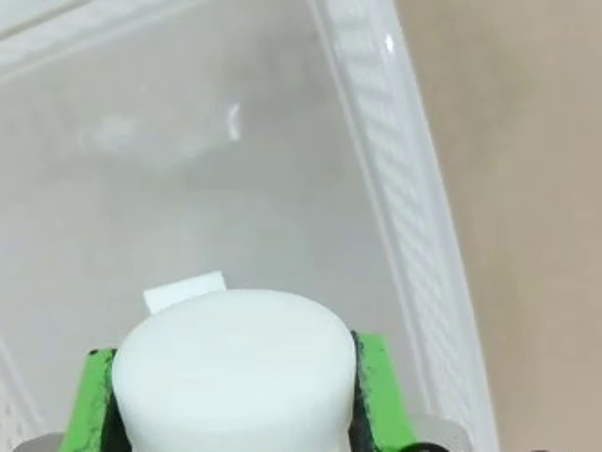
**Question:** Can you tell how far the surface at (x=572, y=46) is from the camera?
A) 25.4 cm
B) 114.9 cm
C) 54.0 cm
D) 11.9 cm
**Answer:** A

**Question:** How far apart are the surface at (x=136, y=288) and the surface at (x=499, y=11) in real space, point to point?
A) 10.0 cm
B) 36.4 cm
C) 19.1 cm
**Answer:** C

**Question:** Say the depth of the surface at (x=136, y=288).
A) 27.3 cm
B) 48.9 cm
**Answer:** A

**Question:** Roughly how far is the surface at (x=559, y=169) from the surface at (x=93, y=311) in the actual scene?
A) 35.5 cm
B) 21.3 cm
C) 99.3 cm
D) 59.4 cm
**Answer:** B

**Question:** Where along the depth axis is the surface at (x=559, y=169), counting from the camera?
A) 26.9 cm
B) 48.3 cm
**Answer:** A

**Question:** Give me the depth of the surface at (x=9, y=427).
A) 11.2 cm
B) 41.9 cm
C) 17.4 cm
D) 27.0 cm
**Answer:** D

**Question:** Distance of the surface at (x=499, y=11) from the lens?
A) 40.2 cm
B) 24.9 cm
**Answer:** B

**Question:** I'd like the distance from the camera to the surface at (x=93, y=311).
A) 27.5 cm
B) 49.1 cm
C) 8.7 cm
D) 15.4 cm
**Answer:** A

